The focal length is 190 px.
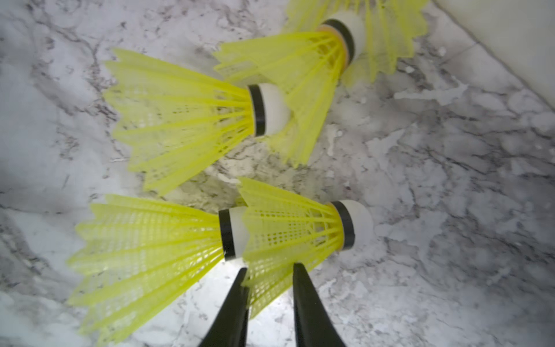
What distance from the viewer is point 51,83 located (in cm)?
12.7

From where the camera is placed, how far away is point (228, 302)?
7.2cm

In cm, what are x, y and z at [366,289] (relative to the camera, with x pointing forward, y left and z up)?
(13.3, -6.5, -7.7)

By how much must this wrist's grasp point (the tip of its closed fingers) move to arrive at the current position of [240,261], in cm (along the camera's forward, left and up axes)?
(3.5, 2.1, -0.7)

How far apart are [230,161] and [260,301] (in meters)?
0.076

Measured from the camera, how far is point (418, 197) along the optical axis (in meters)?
0.131

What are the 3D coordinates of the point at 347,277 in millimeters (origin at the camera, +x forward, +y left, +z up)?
(132, -53, -69)

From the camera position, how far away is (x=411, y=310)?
0.133 m

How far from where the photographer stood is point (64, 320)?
13.2cm

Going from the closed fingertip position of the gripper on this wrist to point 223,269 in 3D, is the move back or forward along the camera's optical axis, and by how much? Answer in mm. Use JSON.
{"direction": "forward", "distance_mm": 36}

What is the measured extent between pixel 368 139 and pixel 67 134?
0.653 feet

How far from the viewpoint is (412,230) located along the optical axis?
0.432ft

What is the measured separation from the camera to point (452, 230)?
0.432 ft

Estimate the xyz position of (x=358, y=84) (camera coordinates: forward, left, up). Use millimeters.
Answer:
(128, -58, 52)

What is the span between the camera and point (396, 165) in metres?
0.130

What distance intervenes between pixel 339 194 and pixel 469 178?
3.48 inches

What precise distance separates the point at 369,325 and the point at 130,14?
0.821ft

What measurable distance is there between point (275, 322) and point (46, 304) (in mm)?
156

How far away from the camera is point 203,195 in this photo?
0.425 feet

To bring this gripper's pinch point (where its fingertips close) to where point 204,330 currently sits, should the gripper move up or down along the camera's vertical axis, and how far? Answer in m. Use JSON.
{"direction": "down", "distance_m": 0.053}

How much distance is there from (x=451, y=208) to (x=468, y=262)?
37 mm

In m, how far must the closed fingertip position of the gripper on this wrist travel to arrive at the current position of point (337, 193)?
0.066
